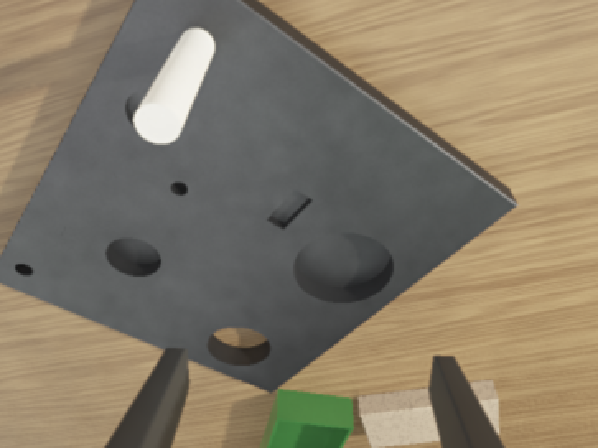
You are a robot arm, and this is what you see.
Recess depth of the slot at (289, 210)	0.4 centimetres
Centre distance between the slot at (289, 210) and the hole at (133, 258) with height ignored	7.5 centimetres
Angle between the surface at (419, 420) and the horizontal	0°
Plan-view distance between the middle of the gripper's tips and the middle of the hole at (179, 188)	5.2 centimetres
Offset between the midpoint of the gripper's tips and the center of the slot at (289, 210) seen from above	1.8 centimetres
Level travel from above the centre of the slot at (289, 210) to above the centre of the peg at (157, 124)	7.5 centimetres
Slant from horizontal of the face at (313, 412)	90°
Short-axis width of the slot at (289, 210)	0.9 centimetres
